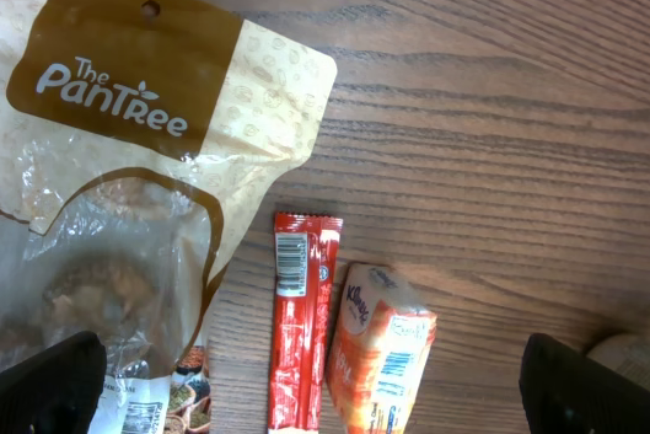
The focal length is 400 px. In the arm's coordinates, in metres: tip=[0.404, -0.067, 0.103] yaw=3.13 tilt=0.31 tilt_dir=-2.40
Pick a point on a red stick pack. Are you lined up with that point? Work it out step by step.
Red stick pack: pixel (305, 232)
Spot straight below the gripper: (255, 229)
Error right in the image ~ 0.024 m
Error up in the image ~ -0.002 m
Image right, in the arm's axes = (cos(yaw), sin(yaw)) = (cos(3.13), sin(3.13)) = (-1.000, 0.012)
Image up, in the arm's axes = (-sin(yaw), cos(yaw)) = (-0.012, -1.000)
Move = error right * image right + error up * image up = 0.024 * (-1.000, 0.012) + (-0.002) * (-0.012, -1.000) = (-0.024, 0.002) m
Goal = tip + move = (0.404, -0.067) + (-0.024, 0.002) = (0.380, -0.065) m
Length of the move = sqrt((-0.024)**2 + 0.002**2) = 0.024 m
Lined up (within 0.02 m)? 0.024 >= 0.02, so no
